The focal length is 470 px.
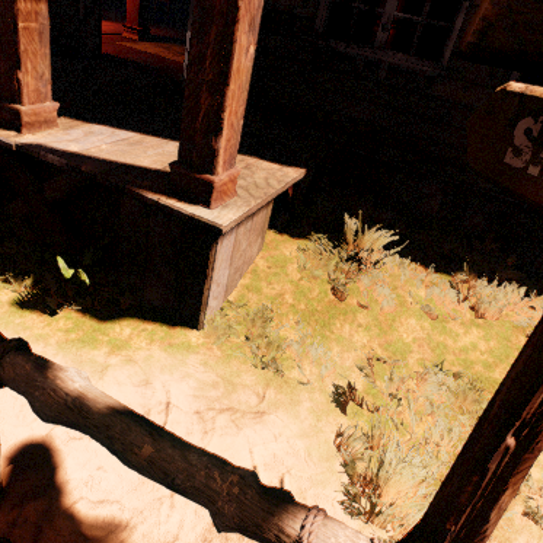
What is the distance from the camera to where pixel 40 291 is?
3.41 metres

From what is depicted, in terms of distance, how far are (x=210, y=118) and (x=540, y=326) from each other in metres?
2.15

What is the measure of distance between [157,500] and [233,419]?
0.65 metres

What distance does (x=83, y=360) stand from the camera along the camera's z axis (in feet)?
9.88

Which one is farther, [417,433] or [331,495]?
[417,433]

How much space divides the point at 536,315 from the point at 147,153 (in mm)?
3664

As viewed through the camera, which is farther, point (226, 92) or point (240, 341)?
point (240, 341)

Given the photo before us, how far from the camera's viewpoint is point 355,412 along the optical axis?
2874mm

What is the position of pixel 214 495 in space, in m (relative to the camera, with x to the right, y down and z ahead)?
(-0.19, 0.72, 1.52)

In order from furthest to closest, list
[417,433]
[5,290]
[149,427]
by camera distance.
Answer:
[5,290], [417,433], [149,427]

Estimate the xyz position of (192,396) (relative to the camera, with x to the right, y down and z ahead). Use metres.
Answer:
(-0.50, 0.78, 2.96)

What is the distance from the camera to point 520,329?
422 cm

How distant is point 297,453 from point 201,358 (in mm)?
917

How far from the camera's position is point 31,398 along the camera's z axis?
170 cm

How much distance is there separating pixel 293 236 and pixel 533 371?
3265 mm

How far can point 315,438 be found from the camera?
9.44ft

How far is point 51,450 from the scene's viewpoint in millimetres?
2460

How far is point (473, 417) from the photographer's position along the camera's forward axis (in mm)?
3125

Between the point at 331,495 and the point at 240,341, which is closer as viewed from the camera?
the point at 331,495

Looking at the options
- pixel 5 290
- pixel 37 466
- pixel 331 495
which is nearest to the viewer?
pixel 37 466

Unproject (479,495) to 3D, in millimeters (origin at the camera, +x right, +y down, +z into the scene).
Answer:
(614, 661, 1429)

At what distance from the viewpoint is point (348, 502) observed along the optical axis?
8.37 ft

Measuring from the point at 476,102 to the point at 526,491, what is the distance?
348cm
